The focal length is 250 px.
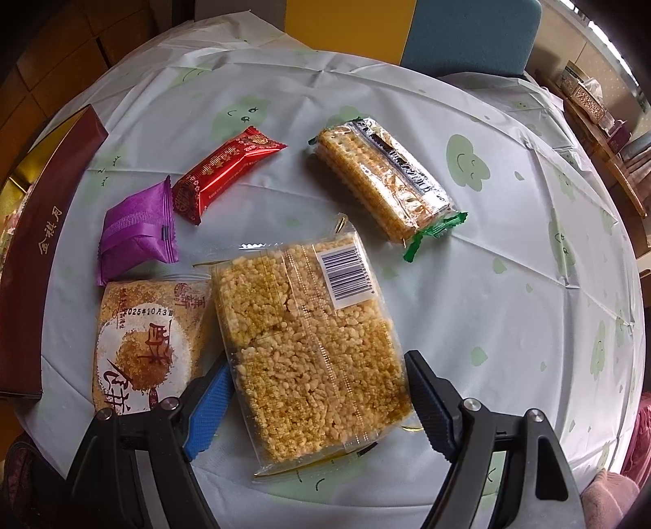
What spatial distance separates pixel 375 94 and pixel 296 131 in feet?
0.319

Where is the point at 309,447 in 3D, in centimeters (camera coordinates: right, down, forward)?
(-0.4, 6.4, 8.3)

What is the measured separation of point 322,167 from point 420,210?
69 millimetres

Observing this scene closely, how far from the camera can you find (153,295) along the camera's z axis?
10.6 centimetres

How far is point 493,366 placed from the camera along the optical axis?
0.118 m

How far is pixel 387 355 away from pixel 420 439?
0.058 metres

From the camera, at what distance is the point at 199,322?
10.6cm

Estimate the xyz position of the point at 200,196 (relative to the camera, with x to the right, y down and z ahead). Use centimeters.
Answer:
(-6.8, -5.0, 12.6)

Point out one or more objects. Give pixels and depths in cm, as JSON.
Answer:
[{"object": "puffed-rice cake pack", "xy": [309, 346], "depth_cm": 9.5}, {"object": "purple packet", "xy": [136, 232], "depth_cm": 10.2}, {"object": "red bar", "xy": [222, 171], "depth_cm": 12.9}, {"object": "cracker pack", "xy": [387, 183], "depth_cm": 13.0}, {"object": "round-cake packet", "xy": [143, 346], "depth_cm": 9.2}]

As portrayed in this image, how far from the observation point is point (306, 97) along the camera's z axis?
173 millimetres

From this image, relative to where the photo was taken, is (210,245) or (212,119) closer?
(210,245)

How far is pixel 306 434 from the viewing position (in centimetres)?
8.5

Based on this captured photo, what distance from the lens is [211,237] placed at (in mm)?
132

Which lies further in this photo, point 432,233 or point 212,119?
point 212,119

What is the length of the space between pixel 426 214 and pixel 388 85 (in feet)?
0.572

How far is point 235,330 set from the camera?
95 mm

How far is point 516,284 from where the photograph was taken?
13.5cm

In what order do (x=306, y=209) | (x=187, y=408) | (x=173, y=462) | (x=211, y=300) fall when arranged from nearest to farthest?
1. (x=173, y=462)
2. (x=187, y=408)
3. (x=211, y=300)
4. (x=306, y=209)
